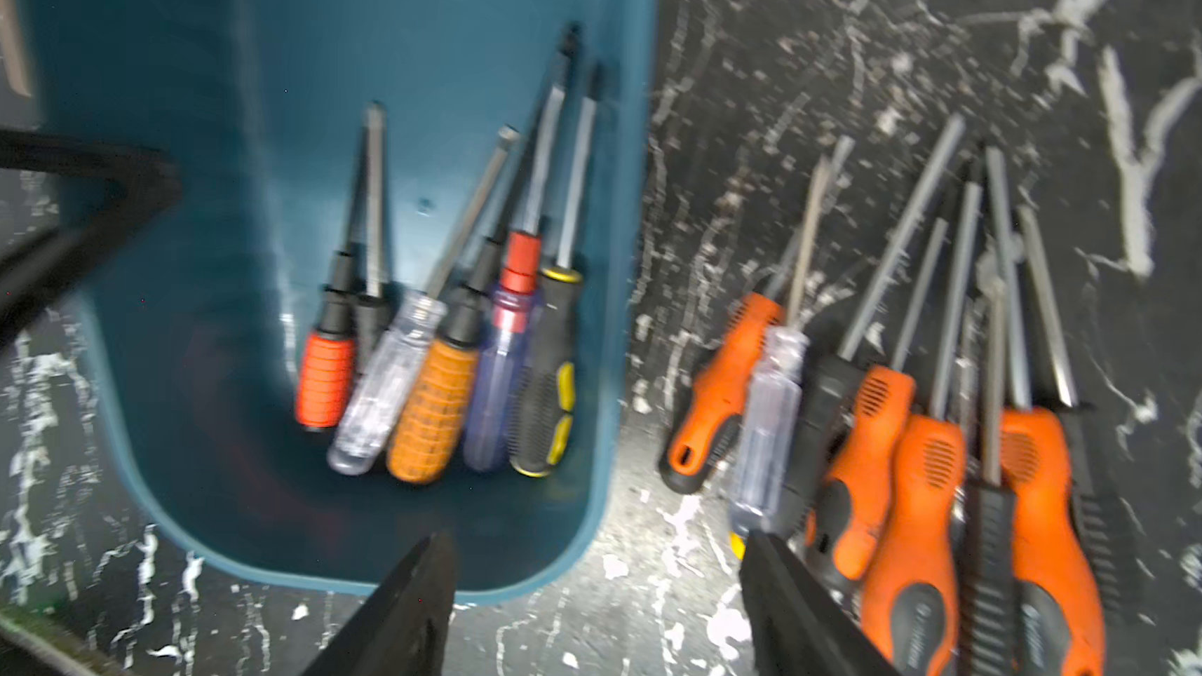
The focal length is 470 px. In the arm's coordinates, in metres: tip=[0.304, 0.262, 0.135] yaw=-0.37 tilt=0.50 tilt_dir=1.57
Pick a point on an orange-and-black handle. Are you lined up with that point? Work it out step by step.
Orange-and-black handle: at (701, 440)
Where the gripper would land: (657, 408)
Error right in the picture: about 0.020 m
Error up in the picture: about -0.005 m
Picture right, in the arm's axes = (cos(yaw), sin(yaw)) = (cos(-0.37), sin(-0.37)) = (0.932, -0.362)
Picture up, in the arm's axes = (-sin(yaw), cos(yaw)) = (0.362, 0.932)
Move = error right * picture right + error up * picture up = 0.020 * (0.932, -0.362) + (-0.005) * (0.362, 0.932) = (0.017, -0.012) m
Goal = tip + move = (0.304, 0.262) + (0.017, -0.012) = (0.321, 0.250) m
Length of the move = sqrt(0.017^2 + (-0.012)^2) = 0.021 m
Lined up (within 0.02 m)? 0.021 >= 0.02, so no
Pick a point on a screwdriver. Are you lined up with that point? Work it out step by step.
Screwdriver: at (515, 294)
Where the gripper would land: (657, 408)
Error right in the picture: about -0.053 m
Error up in the picture: about 0.049 m
Picture right, in the arm's axes = (cos(yaw), sin(yaw)) = (cos(-0.37), sin(-0.37)) = (0.932, -0.362)
Picture up, in the arm's axes = (-sin(yaw), cos(yaw)) = (0.362, 0.932)
Move = error right * picture right + error up * picture up = -0.053 * (0.932, -0.362) + 0.049 * (0.362, 0.932) = (-0.032, 0.065) m
Goal = tip + move = (0.304, 0.262) + (-0.032, 0.065) = (0.272, 0.327) m
Length of the move = sqrt((-0.032)^2 + 0.065^2) = 0.072 m
Lined up (within 0.02 m)? 0.072 >= 0.02, so no
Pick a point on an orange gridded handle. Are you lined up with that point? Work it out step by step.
Orange gridded handle: at (327, 358)
Where the gripper would land: (657, 408)
Error right in the picture: about -0.135 m
Error up in the picture: about 0.024 m
Picture right, in the arm's axes = (cos(yaw), sin(yaw)) = (cos(-0.37), sin(-0.37)) = (0.932, -0.362)
Picture up, in the arm's axes = (-sin(yaw), cos(yaw)) = (0.362, 0.932)
Move = error right * picture right + error up * picture up = -0.135 * (0.932, -0.362) + 0.024 * (0.362, 0.932) = (-0.117, 0.071) m
Goal = tip + move = (0.304, 0.262) + (-0.117, 0.071) = (0.187, 0.333) m
Length of the move = sqrt((-0.117)^2 + 0.071^2) = 0.137 m
Lined up (within 0.02 m)? 0.137 >= 0.02, so no
